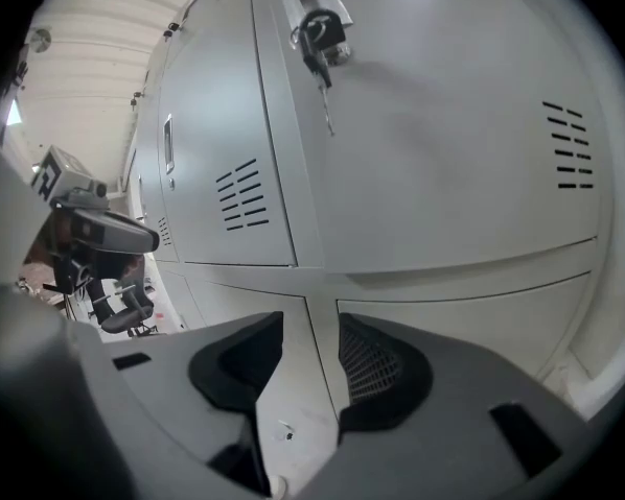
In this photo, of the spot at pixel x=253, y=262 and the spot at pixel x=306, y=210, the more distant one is the spot at pixel x=253, y=262.
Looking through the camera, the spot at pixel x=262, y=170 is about 119 mm away.
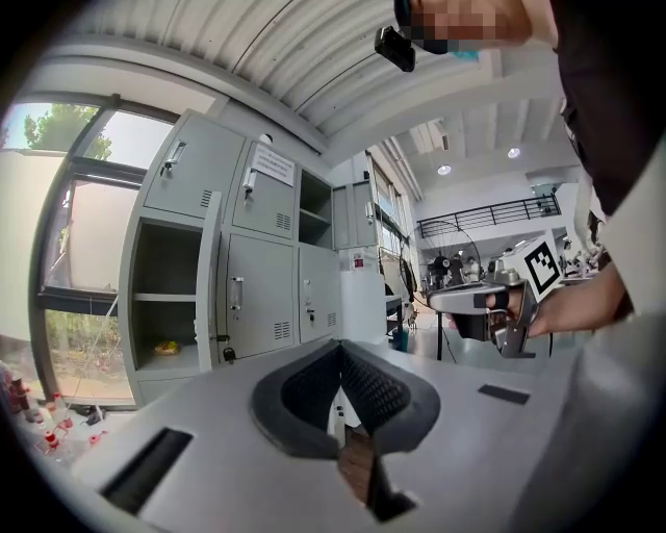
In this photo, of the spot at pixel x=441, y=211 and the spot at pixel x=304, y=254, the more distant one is the spot at pixel x=441, y=211.
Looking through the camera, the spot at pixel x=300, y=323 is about 661 mm away.
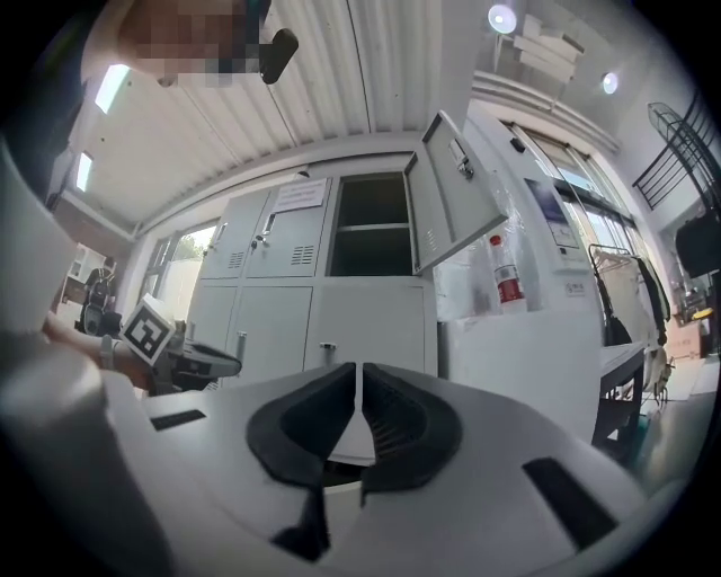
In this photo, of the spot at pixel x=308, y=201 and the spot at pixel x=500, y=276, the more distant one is the spot at pixel x=308, y=201.
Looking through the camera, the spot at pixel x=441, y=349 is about 337 mm away.
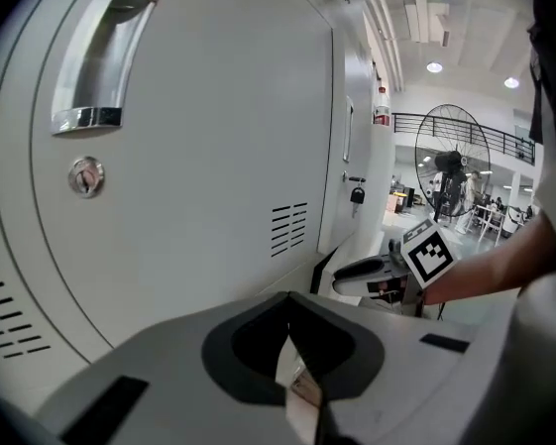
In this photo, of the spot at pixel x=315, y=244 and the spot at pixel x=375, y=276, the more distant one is the spot at pixel x=315, y=244.
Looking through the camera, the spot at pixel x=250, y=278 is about 162 mm away.
